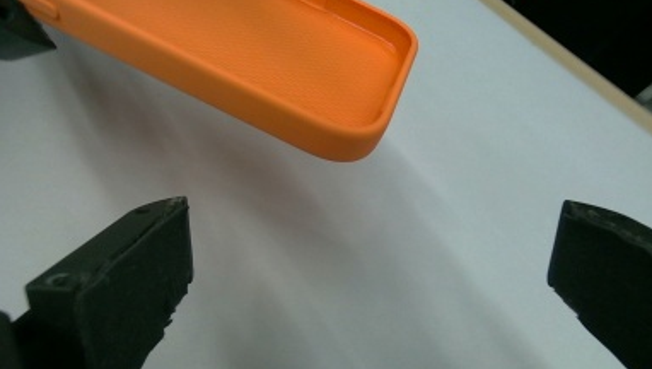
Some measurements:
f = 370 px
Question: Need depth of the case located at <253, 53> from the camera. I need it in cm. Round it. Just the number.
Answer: 12

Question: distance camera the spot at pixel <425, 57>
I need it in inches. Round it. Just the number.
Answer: 11

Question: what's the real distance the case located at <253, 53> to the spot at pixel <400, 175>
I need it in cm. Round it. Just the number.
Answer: 11

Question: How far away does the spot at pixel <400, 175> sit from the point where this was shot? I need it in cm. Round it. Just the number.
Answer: 20

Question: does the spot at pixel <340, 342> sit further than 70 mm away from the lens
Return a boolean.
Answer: True

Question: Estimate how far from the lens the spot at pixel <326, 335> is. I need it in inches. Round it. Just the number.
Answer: 6

